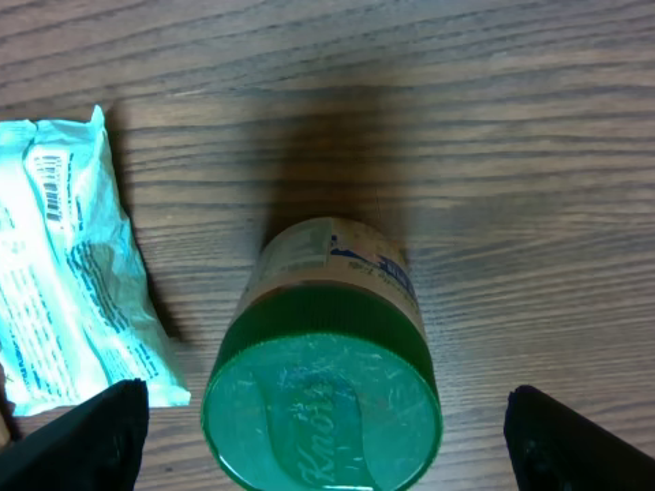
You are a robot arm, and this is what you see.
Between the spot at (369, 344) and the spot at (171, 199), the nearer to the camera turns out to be the spot at (369, 344).
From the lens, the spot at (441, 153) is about 170 mm away.
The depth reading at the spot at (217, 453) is 121 mm.
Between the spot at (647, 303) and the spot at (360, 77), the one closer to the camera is the spot at (360, 77).
